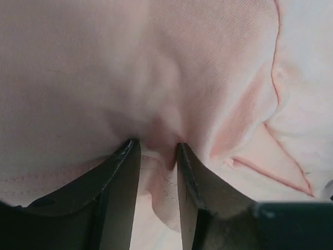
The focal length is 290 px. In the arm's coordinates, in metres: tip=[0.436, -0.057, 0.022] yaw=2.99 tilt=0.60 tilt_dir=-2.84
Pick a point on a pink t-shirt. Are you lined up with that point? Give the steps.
Pink t-shirt: pixel (153, 21)
Spot straight below the gripper: (150, 140)
Error right in the image ≈ 0.004 m
Error up in the image ≈ 0.062 m
Image right, in the arm's axes = (cos(yaw), sin(yaw)) = (cos(2.99), sin(2.99)) = (-0.989, 0.151)
Image up, in the arm's axes = (-sin(yaw), cos(yaw)) = (-0.151, -0.989)
Move = error right × image right + error up × image up = 0.004 × (-0.989, 0.151) + 0.062 × (-0.151, -0.989) = (-0.013, -0.061) m
New position = tip + move = (0.436, -0.057) + (-0.013, -0.061) = (0.423, -0.118) m
Length of the move = √((-0.013)² + (-0.061)²) = 0.062 m
Lined up (within 0.02 m)? 0.062 ≥ 0.02, so no
